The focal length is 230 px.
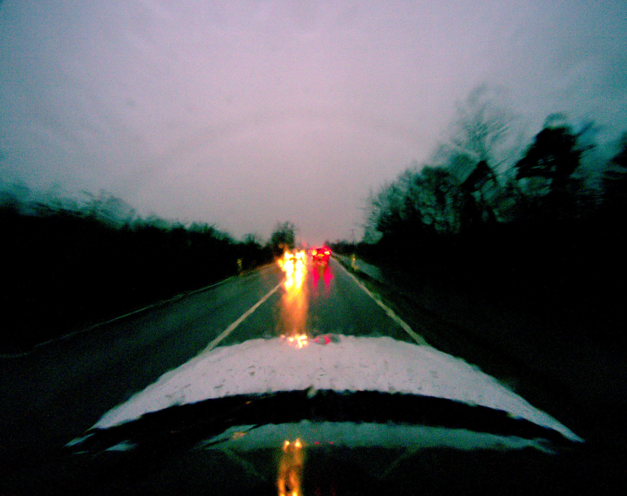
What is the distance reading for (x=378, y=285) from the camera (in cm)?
1028

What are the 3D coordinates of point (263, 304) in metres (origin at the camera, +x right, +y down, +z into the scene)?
(-1.57, 1.65, 6.78)

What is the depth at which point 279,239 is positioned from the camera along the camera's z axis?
50.3 meters

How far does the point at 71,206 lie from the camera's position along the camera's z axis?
2094 centimetres

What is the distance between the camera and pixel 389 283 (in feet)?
35.8

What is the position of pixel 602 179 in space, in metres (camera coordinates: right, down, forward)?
(28.89, -6.69, 23.79)

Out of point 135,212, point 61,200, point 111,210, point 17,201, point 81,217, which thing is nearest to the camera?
point 17,201

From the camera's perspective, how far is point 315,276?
68.6ft

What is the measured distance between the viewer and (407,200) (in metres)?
23.1

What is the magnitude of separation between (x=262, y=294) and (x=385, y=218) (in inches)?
1153

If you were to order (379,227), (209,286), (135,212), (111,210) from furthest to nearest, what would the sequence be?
1. (379,227)
2. (135,212)
3. (111,210)
4. (209,286)

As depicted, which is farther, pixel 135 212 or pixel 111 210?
pixel 135 212

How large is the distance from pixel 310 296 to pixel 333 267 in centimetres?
1370

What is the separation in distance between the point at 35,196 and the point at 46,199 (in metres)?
0.64

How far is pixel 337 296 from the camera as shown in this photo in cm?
738

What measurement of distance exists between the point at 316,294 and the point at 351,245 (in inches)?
1714

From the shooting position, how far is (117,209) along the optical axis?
25.8m

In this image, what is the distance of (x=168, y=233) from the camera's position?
3638cm

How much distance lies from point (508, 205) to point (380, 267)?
9.30m

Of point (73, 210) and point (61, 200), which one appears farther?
point (73, 210)

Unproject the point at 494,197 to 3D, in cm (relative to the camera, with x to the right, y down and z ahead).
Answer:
(1252, -345, 1667)

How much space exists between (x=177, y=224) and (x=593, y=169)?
54.6 meters

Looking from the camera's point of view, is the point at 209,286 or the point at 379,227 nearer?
the point at 209,286
